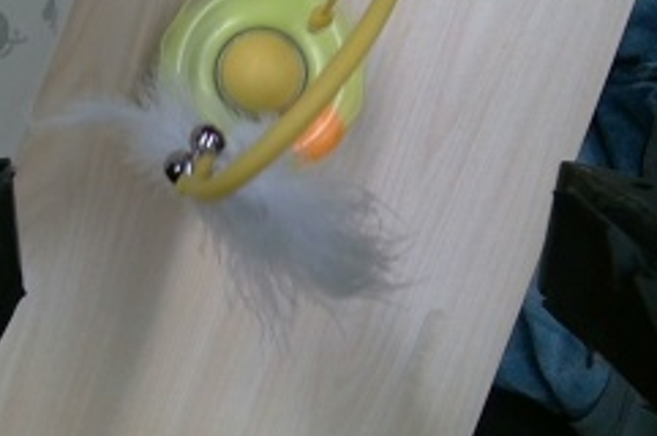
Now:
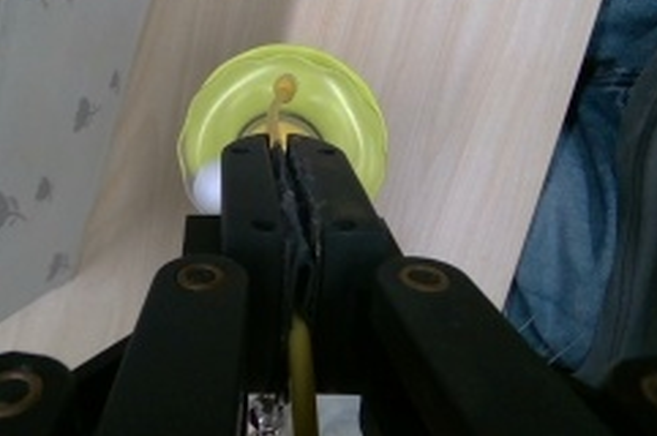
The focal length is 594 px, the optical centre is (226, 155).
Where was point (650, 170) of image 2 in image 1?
out of view
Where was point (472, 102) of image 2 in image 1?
[489, 80]
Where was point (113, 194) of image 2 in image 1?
[37, 163]
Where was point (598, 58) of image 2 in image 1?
[621, 54]
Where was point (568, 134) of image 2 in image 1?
[590, 133]
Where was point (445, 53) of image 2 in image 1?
[460, 18]
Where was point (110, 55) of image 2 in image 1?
out of view
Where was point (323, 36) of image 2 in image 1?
out of view
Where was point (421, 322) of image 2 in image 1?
on the gripper
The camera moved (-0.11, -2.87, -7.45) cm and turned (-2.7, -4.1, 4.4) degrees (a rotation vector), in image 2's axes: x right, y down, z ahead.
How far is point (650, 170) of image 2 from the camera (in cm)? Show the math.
Match in image 1: out of view, so can't triangulate
Estimated depth ≈ 35.1 cm
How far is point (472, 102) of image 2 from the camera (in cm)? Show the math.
Match in image 1: (489, 80)
Lens distortion: small
With the camera's turn undone = (489, 80) rotated by (2.7, 4.1, -4.4) degrees = (536, 26)
Shift in y = 26 − 102 = -76 px
Pixels from centre = 26 − 155 = -129 px
Depth = (focal length × move down − pixels from centre × move ahead) ÷ shift = (594 × (-2.87) − (-129) × (-7.45)) ÷ (-76) = (-1704.78 − 961.05) ÷ (-76) = -2665.83 ÷ (-76) = 35.1 cm
